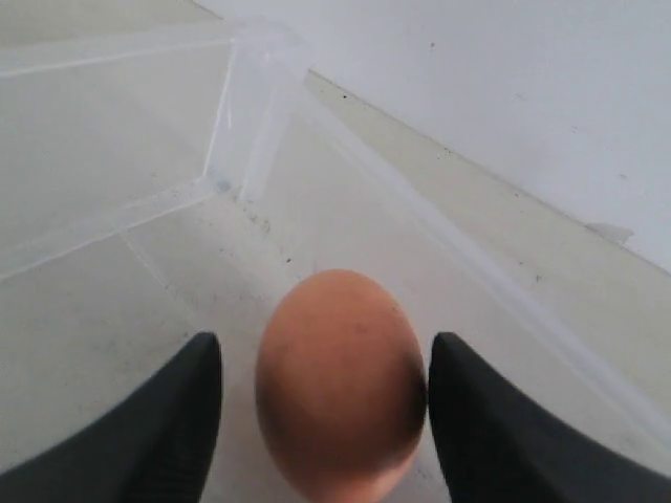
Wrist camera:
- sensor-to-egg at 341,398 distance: 11.1 cm.
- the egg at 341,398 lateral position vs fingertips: 0.2 cm right.
